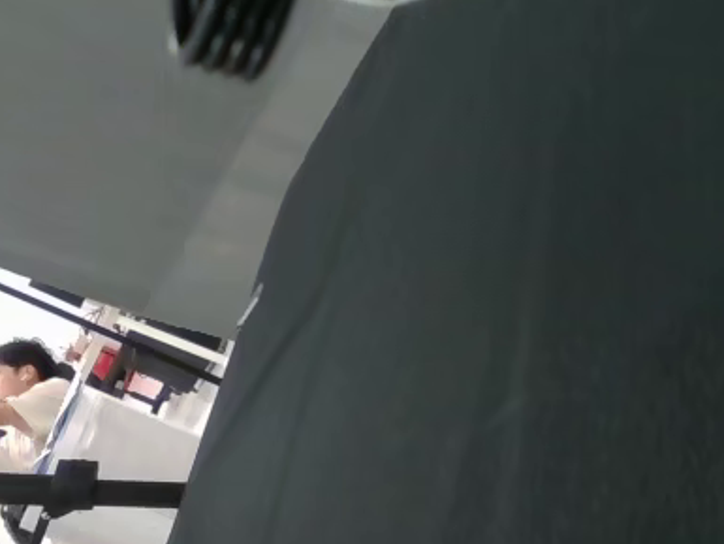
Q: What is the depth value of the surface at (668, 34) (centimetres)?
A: 33.0 cm
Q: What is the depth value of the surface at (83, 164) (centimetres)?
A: 142.6 cm
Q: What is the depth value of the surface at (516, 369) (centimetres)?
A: 32.2 cm
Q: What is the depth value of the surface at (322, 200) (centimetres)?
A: 78.8 cm
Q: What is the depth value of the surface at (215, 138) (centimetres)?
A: 136.6 cm
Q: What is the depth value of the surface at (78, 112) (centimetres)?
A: 135.3 cm
